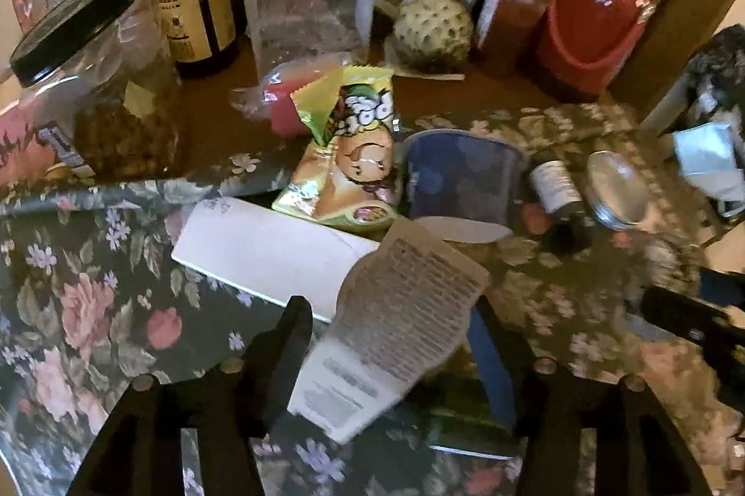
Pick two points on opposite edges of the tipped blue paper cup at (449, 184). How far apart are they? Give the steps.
True span: about 5.5 cm
Edges: (406, 176), (513, 196)
Apparent span = sqrt((513 - 406)^2 + (196 - 176)^2) = 109 px
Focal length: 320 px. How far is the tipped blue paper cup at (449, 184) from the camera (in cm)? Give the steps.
Distance from the camera = focal length * true span / apparent span = 320 * 5.5 / 109 = 16.1 cm
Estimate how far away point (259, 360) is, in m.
0.081
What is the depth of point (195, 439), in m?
0.125
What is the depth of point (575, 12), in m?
0.208
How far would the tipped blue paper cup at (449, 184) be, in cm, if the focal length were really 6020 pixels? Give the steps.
Distance from the camera = focal length * true span / apparent span = 6020 * 5.5 / 109 = 303.8 cm
